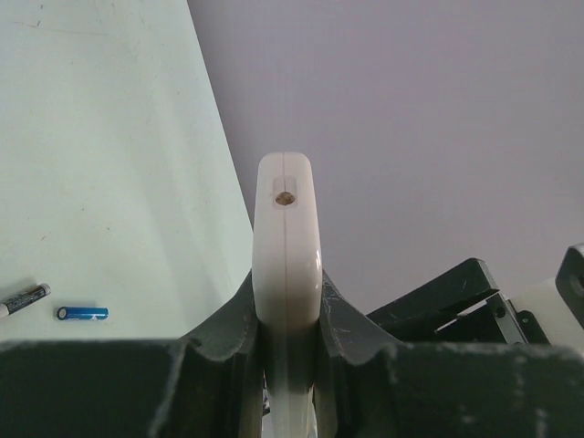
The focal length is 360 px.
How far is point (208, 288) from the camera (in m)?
0.52
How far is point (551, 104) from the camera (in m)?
0.62
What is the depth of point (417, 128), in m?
0.68
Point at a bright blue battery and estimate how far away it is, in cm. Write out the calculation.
Position in the image: (88, 314)
Endpoints: (57, 313), (108, 313)
Span in pixels = 108 − 57 = 51 px
True span ≈ 4.2 cm
Distance = focal length × true span / span in pixels = 360 × 4.2 / 51 = 29.6 cm
